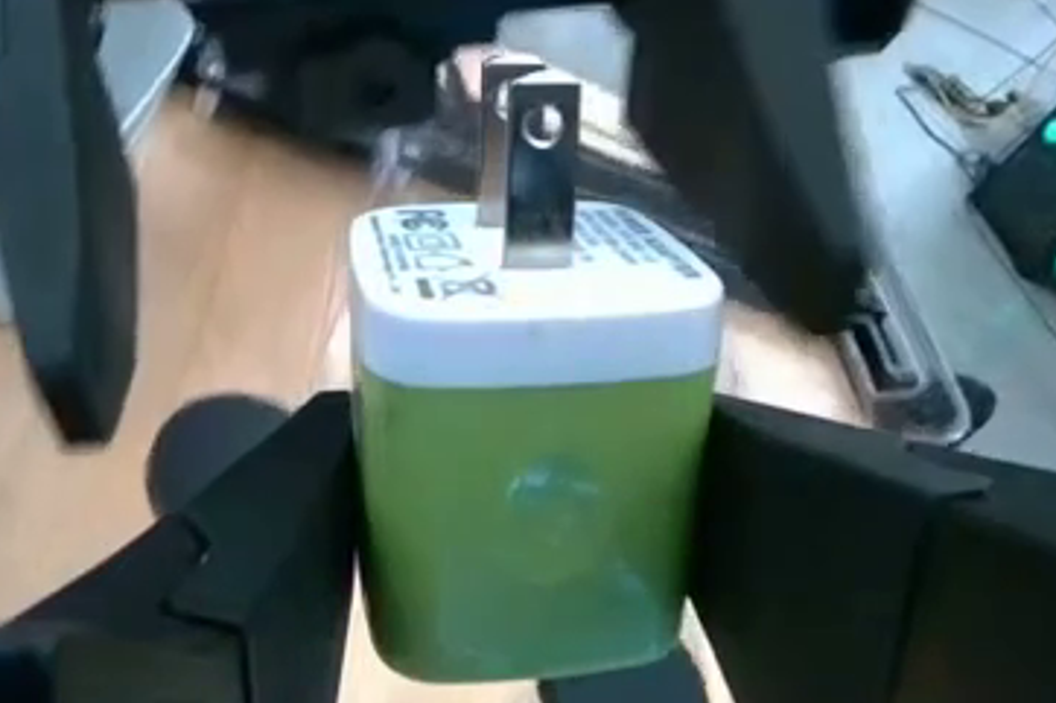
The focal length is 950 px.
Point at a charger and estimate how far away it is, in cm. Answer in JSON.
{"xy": [529, 541], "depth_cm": 8.3}
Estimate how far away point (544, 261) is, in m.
0.082
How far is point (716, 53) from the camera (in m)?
0.100
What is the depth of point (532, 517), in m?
0.083
